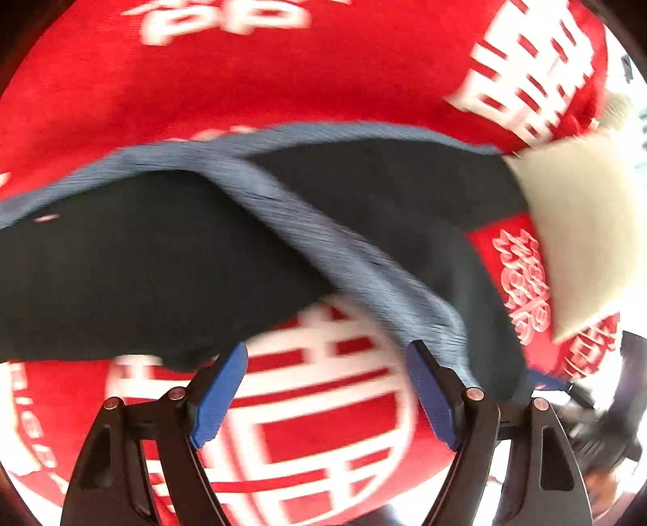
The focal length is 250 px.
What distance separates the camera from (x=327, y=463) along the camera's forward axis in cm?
16.1

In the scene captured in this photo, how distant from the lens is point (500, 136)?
0.29 m

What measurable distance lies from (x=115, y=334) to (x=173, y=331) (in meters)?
0.05

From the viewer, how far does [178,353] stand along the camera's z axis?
0.14 meters

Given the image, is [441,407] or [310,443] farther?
[310,443]

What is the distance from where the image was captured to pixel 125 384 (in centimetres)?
12.6

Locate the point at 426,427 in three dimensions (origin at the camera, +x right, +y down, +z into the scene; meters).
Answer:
(0.095, 0.143, 0.191)

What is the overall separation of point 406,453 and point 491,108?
17.07 inches

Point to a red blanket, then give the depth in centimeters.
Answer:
[243,73], 16.3 centimeters

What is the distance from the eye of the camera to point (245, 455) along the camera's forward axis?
146 mm

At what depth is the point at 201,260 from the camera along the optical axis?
0.542 ft

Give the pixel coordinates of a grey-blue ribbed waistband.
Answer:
(348, 259)

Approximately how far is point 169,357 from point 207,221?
0.343 feet

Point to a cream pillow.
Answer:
(582,227)

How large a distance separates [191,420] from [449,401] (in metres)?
0.09

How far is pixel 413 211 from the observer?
0.720ft

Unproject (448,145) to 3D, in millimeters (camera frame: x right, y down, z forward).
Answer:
(164, -174, 271)

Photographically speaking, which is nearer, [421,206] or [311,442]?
[311,442]

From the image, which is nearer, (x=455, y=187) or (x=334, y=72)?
(x=334, y=72)

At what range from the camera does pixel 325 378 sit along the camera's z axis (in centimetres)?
17.4
